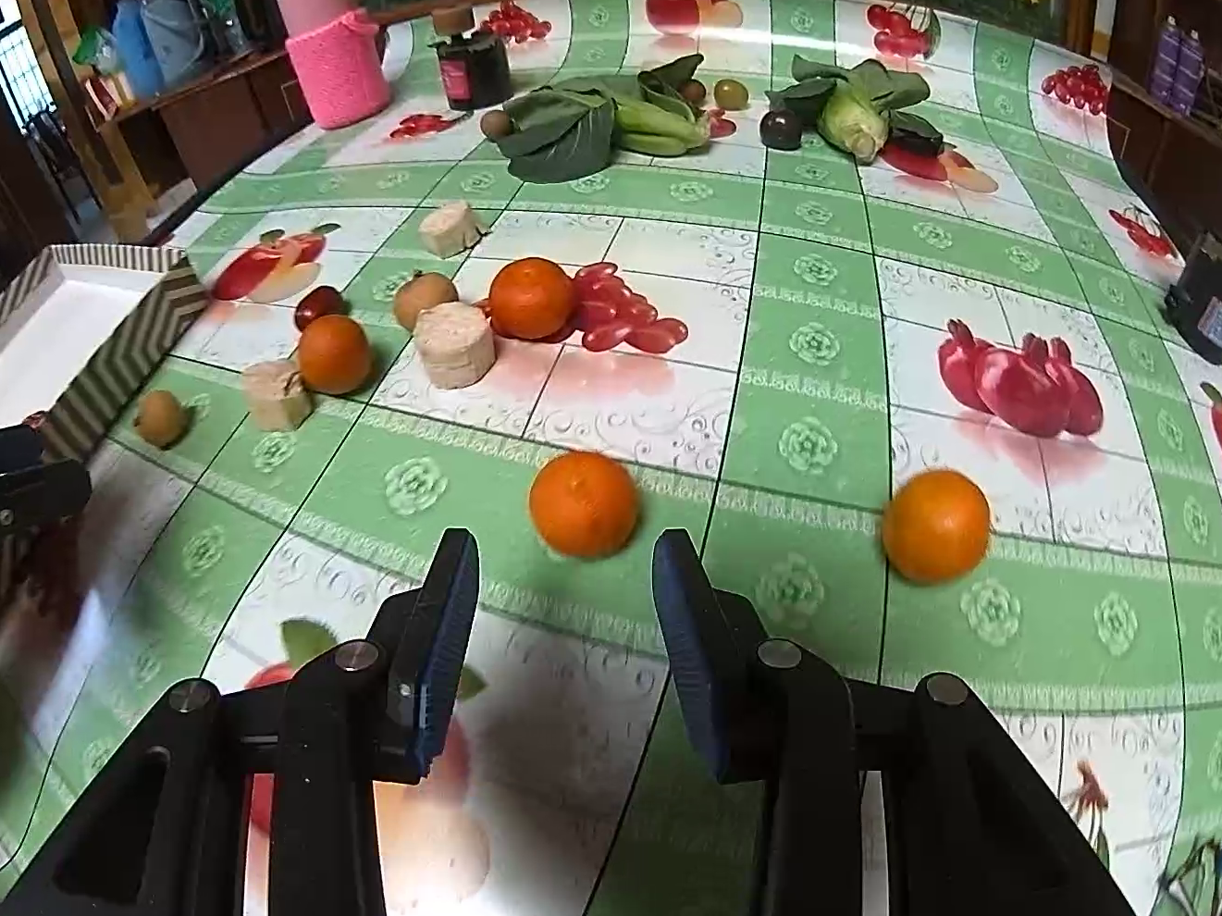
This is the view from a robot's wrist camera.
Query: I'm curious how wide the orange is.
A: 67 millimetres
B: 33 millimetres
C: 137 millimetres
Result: B
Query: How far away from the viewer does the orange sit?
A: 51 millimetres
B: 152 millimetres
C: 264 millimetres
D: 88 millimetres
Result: B
